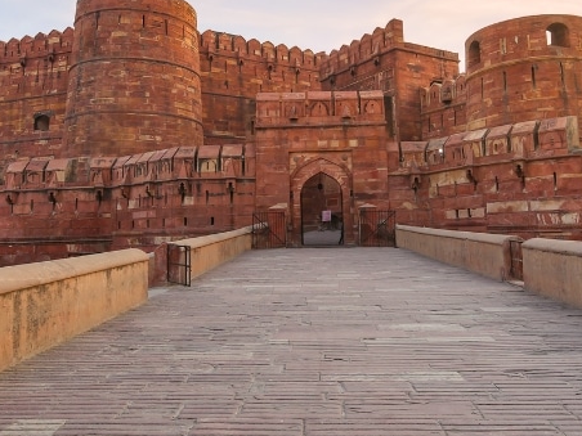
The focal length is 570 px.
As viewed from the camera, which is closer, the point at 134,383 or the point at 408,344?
the point at 134,383

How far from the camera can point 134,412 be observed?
9.83ft

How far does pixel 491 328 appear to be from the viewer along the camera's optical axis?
4.65 meters

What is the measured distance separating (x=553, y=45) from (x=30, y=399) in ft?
66.0

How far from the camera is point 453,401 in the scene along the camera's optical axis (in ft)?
9.62

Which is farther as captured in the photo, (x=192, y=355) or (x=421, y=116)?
(x=421, y=116)

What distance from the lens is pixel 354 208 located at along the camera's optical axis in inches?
670

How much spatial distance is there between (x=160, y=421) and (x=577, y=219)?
42.9 ft

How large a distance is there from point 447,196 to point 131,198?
10411 millimetres

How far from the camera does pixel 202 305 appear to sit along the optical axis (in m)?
6.32

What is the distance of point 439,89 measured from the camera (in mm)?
25477

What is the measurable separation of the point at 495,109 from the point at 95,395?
19016 mm

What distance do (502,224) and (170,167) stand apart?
33.2 feet

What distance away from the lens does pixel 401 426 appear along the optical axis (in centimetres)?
262

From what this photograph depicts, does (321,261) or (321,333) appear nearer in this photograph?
(321,333)

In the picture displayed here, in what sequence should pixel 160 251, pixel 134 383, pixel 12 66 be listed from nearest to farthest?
pixel 134 383, pixel 160 251, pixel 12 66

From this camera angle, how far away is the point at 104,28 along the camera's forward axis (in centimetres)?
2417

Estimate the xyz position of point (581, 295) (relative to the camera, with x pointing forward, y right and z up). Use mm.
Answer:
(5430, 2832, -751)

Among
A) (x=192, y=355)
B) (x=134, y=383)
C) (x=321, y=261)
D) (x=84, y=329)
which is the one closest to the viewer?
(x=134, y=383)

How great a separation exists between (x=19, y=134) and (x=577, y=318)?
31327mm

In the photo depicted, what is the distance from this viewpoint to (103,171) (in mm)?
20671

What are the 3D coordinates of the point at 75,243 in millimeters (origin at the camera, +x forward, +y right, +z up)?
(20575, -7266, -796)

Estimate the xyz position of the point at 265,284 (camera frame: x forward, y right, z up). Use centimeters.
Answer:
(798, -31, -89)
